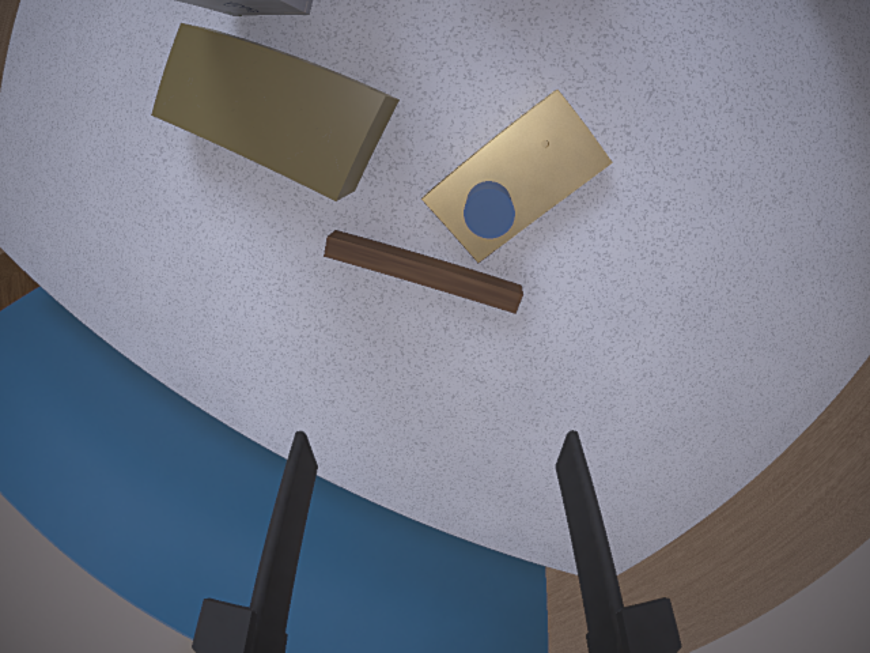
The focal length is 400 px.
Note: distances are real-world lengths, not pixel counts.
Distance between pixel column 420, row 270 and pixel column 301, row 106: 11 cm
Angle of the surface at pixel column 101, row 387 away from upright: 0 degrees
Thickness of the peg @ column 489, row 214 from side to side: 2 cm
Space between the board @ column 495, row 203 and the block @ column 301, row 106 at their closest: 4 cm
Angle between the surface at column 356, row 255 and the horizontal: 0 degrees
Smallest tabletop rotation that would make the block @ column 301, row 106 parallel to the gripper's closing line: 28 degrees
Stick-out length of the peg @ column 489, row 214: 3 cm
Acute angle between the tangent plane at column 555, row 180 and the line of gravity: 90 degrees
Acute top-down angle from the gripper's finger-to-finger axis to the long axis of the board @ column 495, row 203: 42 degrees
